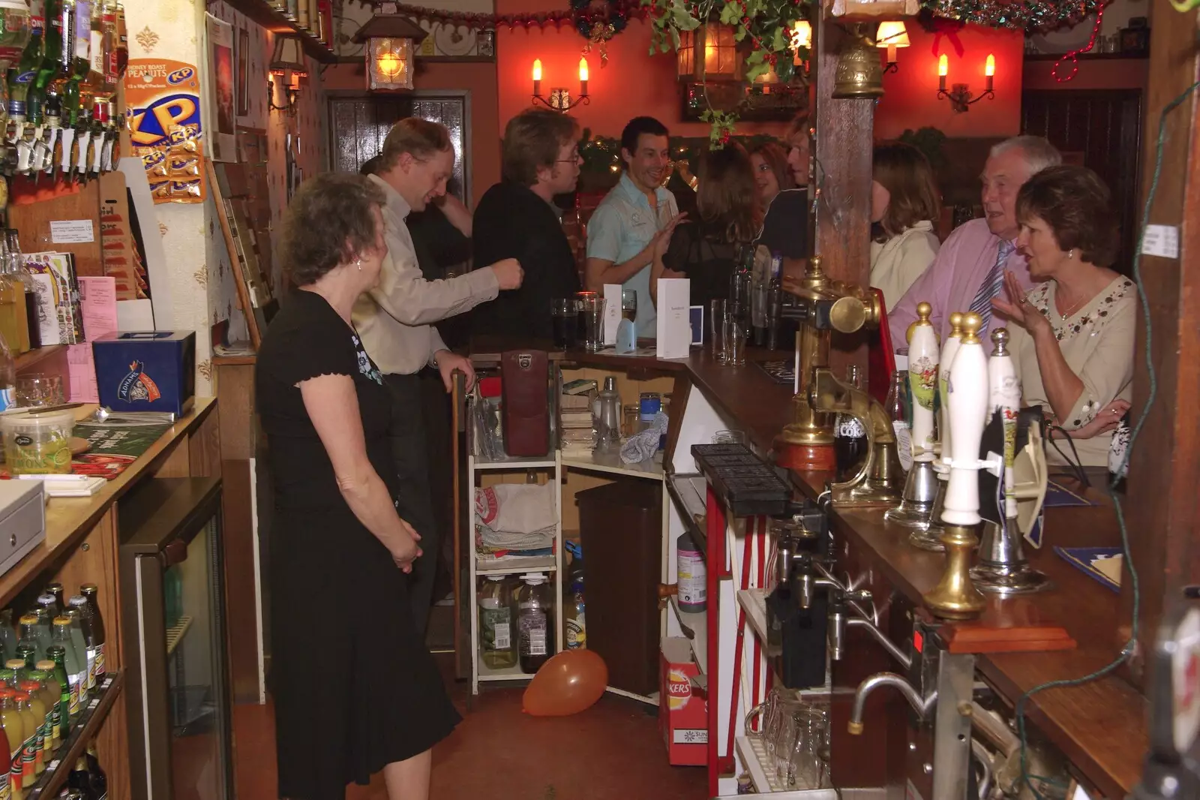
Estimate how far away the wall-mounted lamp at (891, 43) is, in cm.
296.3
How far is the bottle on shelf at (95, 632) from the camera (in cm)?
249.2
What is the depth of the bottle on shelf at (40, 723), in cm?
208.0
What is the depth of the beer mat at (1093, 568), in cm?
177.8
